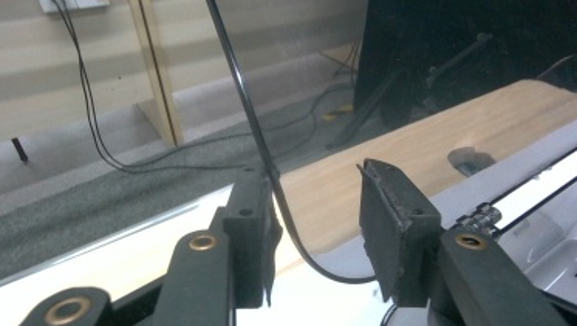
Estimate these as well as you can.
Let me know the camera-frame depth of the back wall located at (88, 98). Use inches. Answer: About 42.7 inches.
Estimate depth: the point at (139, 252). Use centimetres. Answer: Close to 25.2 centimetres.
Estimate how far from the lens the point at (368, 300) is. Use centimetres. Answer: Maybe 19.9 centimetres.
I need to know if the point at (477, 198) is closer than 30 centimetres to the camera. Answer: Yes
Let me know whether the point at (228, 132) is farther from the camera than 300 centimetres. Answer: No
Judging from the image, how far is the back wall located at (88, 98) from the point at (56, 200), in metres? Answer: That's roughly 0.397 metres.
